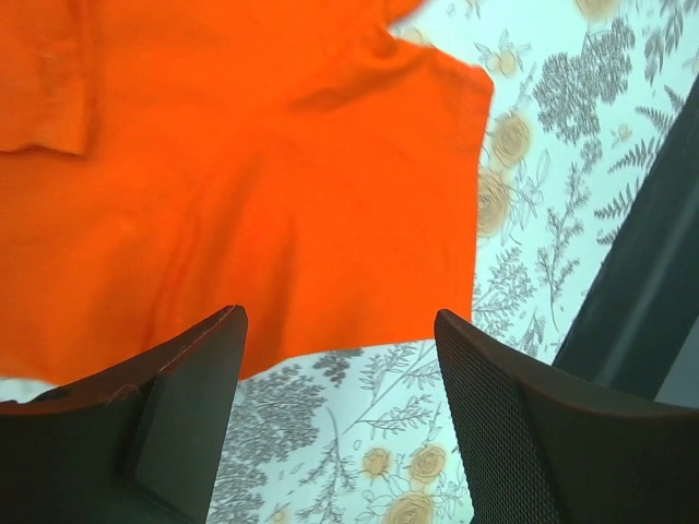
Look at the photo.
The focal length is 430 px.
Query: How far into the scene is the spot at x=259, y=237, counting from the camera, in inches? Just the number.
Result: 8.4
Query: Tell me the distance from the viewpoint to the spot at x=309, y=468. (in inches) Just the number.
Result: 10.1
Query: Can you see whether the spot at x=188, y=454 or the spot at x=599, y=64 is farther from the camera?
Result: spot at x=599, y=64
